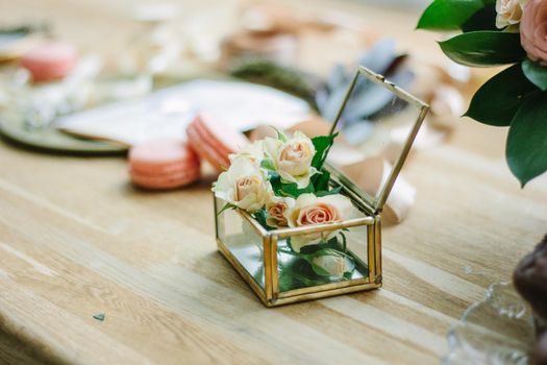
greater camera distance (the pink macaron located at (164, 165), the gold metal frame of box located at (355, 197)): The pink macaron.
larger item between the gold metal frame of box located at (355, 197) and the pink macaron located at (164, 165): The gold metal frame of box.
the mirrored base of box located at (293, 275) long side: 90 mm.
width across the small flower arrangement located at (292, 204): 87 mm.
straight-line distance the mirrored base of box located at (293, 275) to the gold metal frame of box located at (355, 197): 58 mm.
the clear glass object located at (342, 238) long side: 140 mm.
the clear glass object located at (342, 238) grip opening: 94 mm.
